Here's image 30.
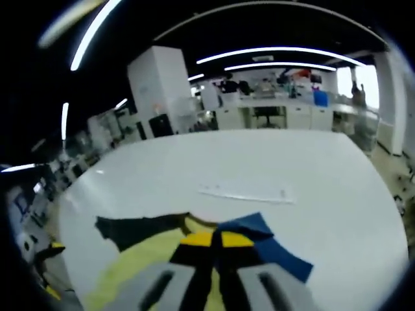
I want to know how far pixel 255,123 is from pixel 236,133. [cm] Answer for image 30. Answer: 243.0 cm or so.
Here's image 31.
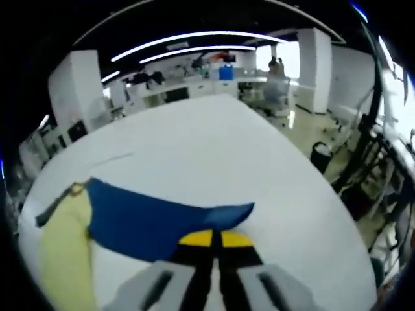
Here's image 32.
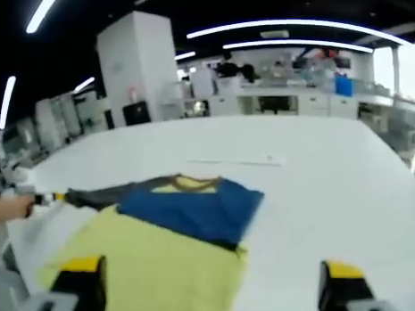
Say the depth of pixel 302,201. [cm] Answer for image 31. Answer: 19.4 cm, roughly.
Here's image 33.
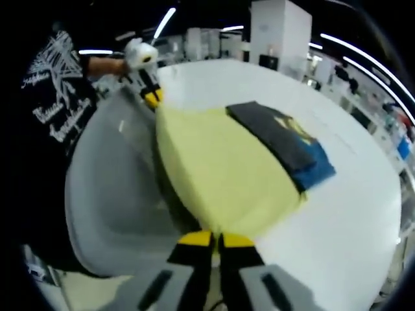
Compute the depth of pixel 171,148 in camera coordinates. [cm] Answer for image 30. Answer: That's 86.2 cm.
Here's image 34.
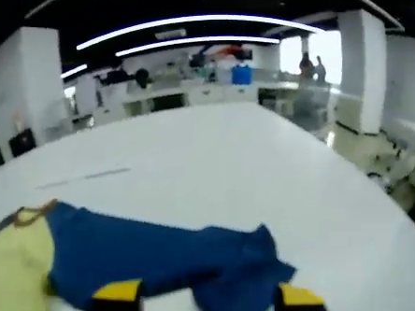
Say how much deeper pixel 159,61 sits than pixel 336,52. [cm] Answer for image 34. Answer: My estimate is 229.2 cm.
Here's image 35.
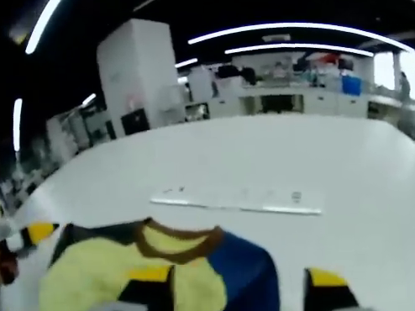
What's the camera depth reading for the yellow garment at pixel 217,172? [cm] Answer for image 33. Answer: About 18.1 cm.
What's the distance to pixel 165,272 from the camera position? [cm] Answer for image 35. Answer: The camera is 8.1 cm from pixel 165,272.
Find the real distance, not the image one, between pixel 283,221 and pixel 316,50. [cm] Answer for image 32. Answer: About 671.2 cm apart.
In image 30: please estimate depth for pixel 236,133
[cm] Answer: Close to 85.1 cm.
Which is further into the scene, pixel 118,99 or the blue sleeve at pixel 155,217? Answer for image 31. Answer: Pixel 118,99.
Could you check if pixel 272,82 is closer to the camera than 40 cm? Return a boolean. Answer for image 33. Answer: False
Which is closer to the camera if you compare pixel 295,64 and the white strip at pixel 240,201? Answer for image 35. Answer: The white strip at pixel 240,201 is closer to the camera.
